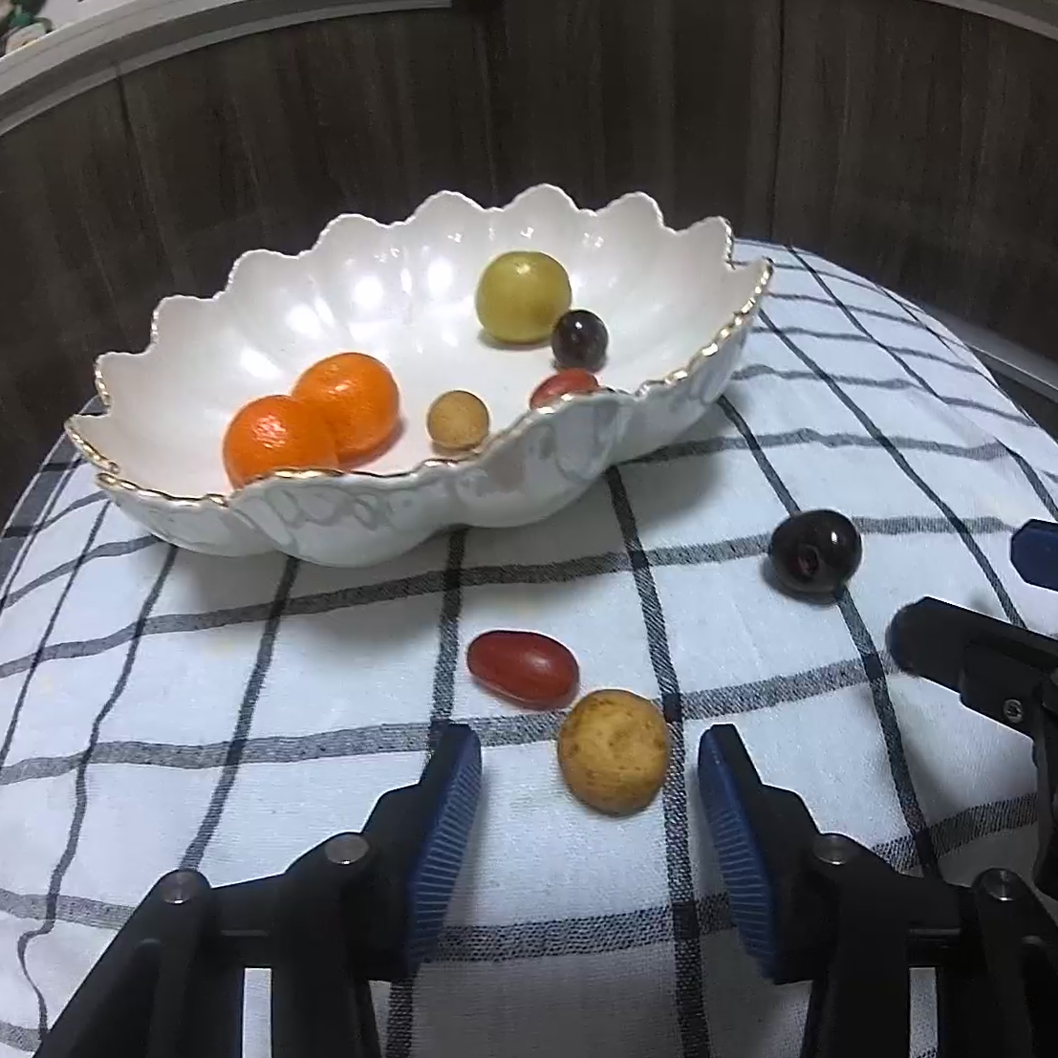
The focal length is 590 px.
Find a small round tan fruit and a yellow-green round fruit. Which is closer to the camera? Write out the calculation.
Small round tan fruit: at (614, 739), depth: about 11.9 cm
Yellow-green round fruit: at (524, 294), depth: about 24.3 cm
Compare the depths: 11.9 < 24.3
Closer: small round tan fruit
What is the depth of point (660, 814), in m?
0.128
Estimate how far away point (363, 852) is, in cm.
7.7
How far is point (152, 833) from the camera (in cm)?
11.9
